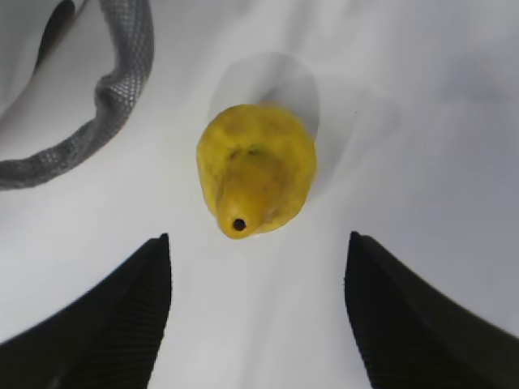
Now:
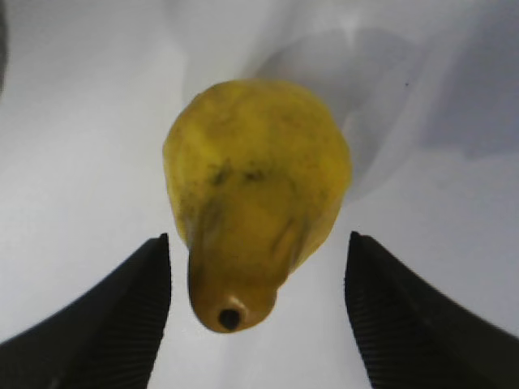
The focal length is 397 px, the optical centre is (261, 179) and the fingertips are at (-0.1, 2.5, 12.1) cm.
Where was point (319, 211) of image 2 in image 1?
[293, 177]
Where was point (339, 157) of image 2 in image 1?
[306, 147]
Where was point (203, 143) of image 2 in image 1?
[223, 137]
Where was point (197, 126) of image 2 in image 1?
[219, 128]
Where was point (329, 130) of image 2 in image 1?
[300, 131]
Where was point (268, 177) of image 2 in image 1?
[261, 153]
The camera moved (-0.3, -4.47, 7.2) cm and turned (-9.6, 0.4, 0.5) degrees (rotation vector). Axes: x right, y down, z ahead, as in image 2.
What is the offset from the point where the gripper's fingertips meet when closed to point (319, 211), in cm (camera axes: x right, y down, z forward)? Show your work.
Same point in image 1: (293, 177)
Lens distortion: small
With the camera's turn undone = (293, 177) rotated by (9.6, -0.4, -0.5) degrees = (290, 110)
Parallax in y = 110 - 211 = -101 px
Pixels from centre = 110 - 179 = -69 px
Depth = (focal length × move down - pixels from centre × move ahead) / parallax = (397 × (-4.47) - (-69) × 7.2) / (-101) = (-1774.59 - (-496.8)) / (-101) = -1277.79 / (-101) = 12.7 cm
Right of the camera = (x - centre x) × depth / focal length = (319 - 261) × 12.7 / 397 = 1.9 cm
Down from the camera = (y - centre y) × depth / focal length = (211 - 179) × 12.7 / 397 = 1.0 cm
From the fingertips = (right, down, depth) - fingertips = (1.9, 1.0, 12.7) - (-0.1, 2.5, 12.1) = (2.0, -1.5, 0.6) cm
Is that point where the fingertips would close? maybe
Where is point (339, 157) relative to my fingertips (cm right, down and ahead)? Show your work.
Same point in image 1: (306, 147)
Lens distortion: small
With the camera's turn undone = (306, 147) rotated by (9.6, -0.4, -0.5) degrees = (304, 78)
Parallax in y = 78 - 157 = -79 px
Pixels from centre = 78 - 179 = -101 px
Depth = (focal length × move down - pixels from centre × move ahead) / parallax = (397 × (-4.47) - (-101) × 7.2) / (-79) = (-1774.59 - (-727.2)) / (-79) = -1047.39 / (-79) = 13.3 cm
Right of the camera = (x - centre x) × depth / focal length = (339 - 261) × 13.3 / 397 = 2.6 cm
Down from the camera = (y - centre y) × depth / focal length = (157 - 179) × 13.3 / 397 = -0.7 cm
From the fingertips = (right, down, depth) - fingertips = (2.6, -0.7, 13.3) - (-0.1, 2.5, 12.1) = (2.7, -3.2, 1.2) cm
Is that point where the fingertips would close? no
